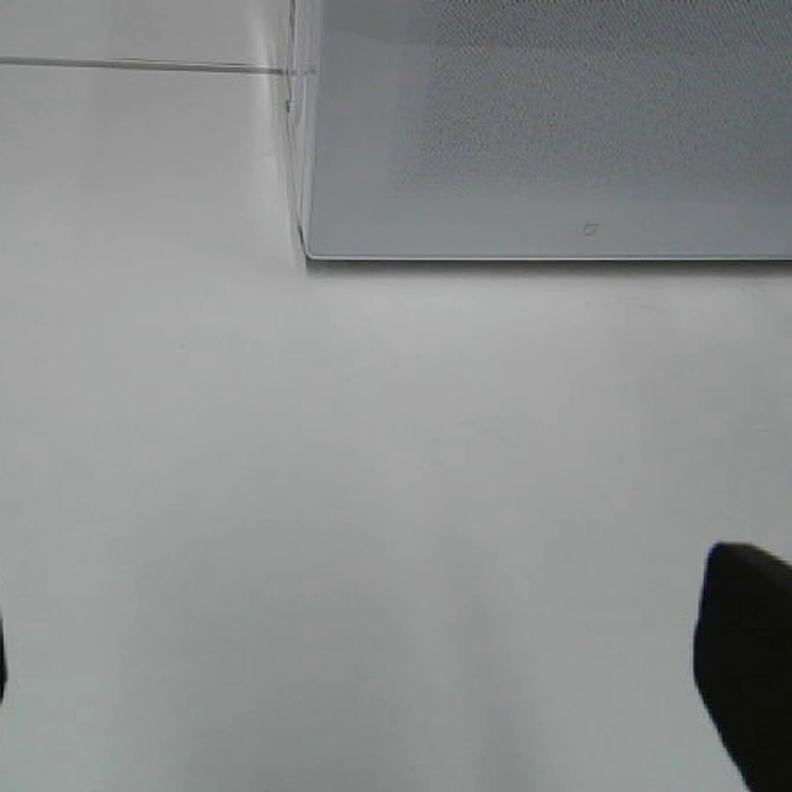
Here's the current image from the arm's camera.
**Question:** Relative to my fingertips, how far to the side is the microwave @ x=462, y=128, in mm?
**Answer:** For the microwave @ x=462, y=128: 62 millimeters right.

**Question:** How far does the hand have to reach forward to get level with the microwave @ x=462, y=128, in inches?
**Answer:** Around 14.9 inches to go.

